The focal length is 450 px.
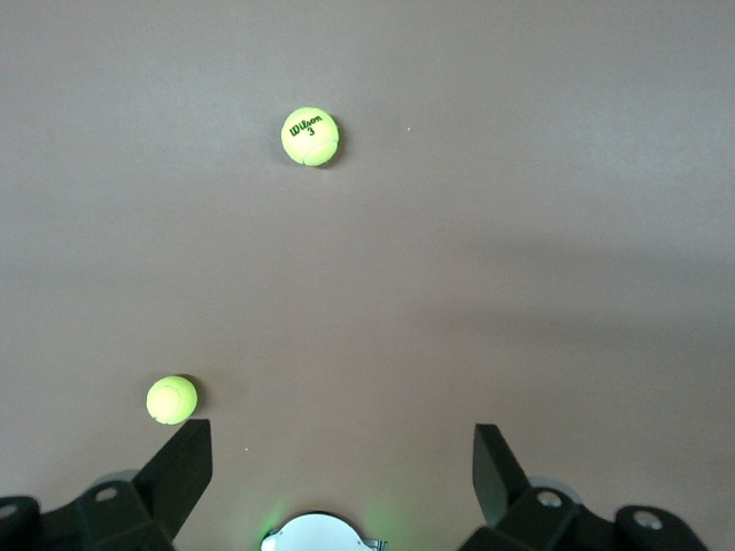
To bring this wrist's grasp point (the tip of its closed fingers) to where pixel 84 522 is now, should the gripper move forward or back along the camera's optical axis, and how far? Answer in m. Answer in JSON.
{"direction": "back", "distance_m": 0.069}

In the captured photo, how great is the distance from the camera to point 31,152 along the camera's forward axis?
23.55 inches

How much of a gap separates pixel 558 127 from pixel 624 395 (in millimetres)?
391

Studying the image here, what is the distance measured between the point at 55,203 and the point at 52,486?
1.534 feet

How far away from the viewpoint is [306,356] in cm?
64.9

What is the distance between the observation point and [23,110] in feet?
1.922

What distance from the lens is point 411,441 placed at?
0.673 meters

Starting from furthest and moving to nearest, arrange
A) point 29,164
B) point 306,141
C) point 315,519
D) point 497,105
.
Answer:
point 315,519 → point 29,164 → point 497,105 → point 306,141

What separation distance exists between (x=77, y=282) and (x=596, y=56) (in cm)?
76.0

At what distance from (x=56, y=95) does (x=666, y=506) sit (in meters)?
1.055

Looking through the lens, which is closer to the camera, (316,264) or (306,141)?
(306,141)

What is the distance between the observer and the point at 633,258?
0.594 m

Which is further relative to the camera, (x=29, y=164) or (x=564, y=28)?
(x=29, y=164)

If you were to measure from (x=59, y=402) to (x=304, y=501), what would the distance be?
1.361 feet

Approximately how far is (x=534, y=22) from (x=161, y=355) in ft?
2.215

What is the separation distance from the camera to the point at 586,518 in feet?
0.342

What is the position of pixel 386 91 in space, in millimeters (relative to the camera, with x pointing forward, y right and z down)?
(559, 19, -239)

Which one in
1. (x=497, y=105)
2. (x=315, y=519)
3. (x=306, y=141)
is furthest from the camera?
(x=315, y=519)

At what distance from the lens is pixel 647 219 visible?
22.89 inches

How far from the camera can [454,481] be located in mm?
686

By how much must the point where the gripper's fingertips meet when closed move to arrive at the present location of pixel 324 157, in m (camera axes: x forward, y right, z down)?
(0.380, -0.047, -0.212)

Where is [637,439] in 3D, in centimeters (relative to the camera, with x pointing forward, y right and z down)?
(65.6, 39.7, 23.6)

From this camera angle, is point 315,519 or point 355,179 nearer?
point 355,179

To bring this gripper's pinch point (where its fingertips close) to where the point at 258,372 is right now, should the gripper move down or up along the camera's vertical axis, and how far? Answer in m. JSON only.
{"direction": "down", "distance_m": 0.074}

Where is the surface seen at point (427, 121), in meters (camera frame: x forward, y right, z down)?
(0.565, 0.072, -0.203)

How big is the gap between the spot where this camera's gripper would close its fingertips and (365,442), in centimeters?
54.6

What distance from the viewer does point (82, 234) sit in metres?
0.622
